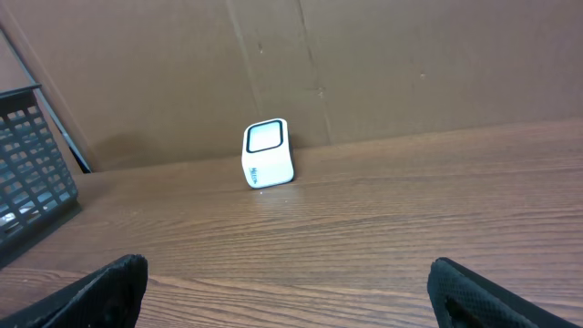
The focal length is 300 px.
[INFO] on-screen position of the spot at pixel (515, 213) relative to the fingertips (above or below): above
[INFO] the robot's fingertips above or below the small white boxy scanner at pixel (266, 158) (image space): below
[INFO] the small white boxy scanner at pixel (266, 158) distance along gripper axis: 16.3 in
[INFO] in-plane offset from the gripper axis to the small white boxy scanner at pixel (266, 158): left 1.7 in, then down 5.6 in
